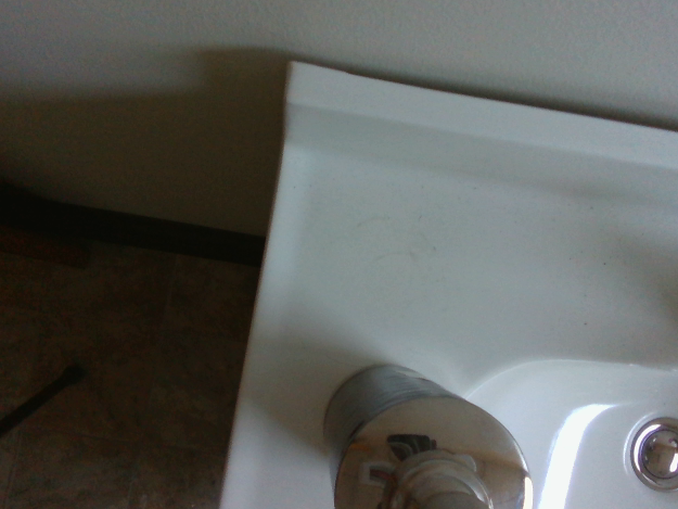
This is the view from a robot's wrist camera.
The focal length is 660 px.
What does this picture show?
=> It shows the corner of a white sink counter with a shiny metal cylindrical object on it, next to a pale wall.
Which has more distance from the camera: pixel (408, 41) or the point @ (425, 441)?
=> pixel (408, 41)
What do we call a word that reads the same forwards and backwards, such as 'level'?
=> It is called a palindrome.
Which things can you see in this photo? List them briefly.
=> White sink counter, shiny metal cylinder, round metal fitting, wall, brown floor
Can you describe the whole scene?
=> A white countertop with a sink basin stands against a pale wall, and a shiny metal cylindrical object is near its left edge. A round metal fitting is visible in the basin. To the left, the brown floor and dark baseboard are in shadow.
